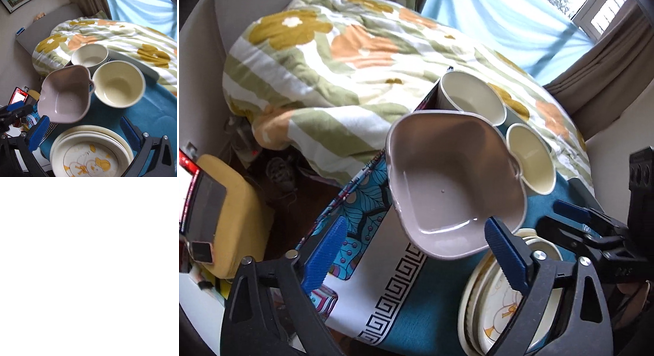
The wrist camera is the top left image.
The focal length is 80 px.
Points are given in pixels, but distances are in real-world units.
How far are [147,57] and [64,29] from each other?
36.06 inches

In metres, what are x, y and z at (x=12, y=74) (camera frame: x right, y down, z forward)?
(-0.996, -0.198, 0.763)

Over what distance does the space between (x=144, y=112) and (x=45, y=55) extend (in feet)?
2.615

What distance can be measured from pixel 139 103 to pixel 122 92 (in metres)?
0.056

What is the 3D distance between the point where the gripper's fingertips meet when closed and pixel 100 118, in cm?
8.3

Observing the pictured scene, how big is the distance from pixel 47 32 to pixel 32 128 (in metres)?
1.176

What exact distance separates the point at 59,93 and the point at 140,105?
237 mm

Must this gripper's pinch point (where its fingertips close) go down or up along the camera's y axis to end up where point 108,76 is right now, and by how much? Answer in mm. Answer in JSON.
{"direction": "up", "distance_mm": 73}

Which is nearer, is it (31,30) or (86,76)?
(86,76)

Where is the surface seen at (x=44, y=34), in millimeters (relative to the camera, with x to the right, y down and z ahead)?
(-545, -712, 797)

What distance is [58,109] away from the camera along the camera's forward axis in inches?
8.99

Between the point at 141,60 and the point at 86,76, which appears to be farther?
the point at 141,60

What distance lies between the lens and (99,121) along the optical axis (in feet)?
0.631

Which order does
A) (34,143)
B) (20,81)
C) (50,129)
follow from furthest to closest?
1. (20,81)
2. (50,129)
3. (34,143)

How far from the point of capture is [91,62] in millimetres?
278

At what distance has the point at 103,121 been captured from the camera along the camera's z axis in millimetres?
190

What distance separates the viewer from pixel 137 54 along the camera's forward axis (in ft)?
1.567

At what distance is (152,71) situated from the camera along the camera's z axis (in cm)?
17.8

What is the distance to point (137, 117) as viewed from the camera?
0.556 feet

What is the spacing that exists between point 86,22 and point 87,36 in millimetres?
326

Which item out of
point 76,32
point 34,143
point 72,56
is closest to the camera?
point 34,143

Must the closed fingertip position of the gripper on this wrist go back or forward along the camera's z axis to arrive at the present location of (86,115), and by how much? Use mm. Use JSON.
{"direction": "forward", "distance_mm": 83}

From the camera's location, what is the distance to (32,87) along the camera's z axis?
1109mm

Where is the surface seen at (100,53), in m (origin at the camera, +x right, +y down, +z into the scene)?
(0.039, -0.113, 0.255)

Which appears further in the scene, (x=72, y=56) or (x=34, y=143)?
(x=72, y=56)

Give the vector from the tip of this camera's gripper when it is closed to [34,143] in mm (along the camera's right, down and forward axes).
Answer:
(-48, 12, -71)

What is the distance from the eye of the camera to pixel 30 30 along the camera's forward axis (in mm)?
648
